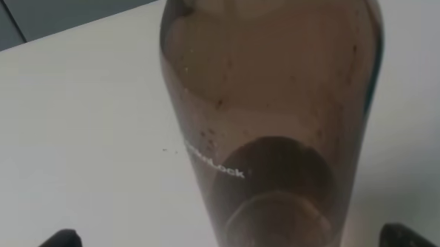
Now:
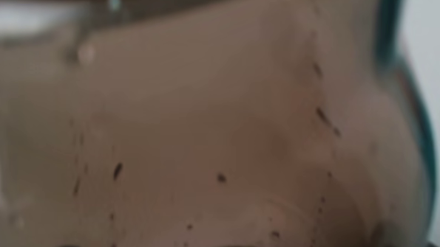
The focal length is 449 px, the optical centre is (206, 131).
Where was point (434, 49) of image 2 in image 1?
out of view
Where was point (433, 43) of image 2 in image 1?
out of view
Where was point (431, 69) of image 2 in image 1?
out of view
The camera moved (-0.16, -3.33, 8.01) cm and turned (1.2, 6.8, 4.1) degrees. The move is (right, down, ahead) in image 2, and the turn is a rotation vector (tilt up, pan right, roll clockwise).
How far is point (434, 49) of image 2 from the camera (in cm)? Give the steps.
Same point in image 1: out of view, so can't triangulate
Depth ~ 30.1 cm
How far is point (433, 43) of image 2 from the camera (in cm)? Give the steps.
Same point in image 1: out of view, so can't triangulate
Depth ~ 30.4 cm
